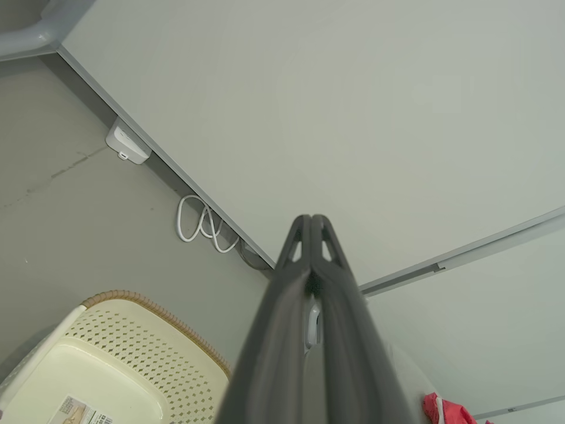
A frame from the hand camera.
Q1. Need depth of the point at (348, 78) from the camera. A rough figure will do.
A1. 54 cm.

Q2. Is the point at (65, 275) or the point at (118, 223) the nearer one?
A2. The point at (65, 275).

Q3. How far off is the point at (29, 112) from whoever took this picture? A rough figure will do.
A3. 57 cm.

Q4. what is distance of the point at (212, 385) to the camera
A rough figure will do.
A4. 49 cm.

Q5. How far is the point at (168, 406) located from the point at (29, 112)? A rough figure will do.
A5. 58 cm.

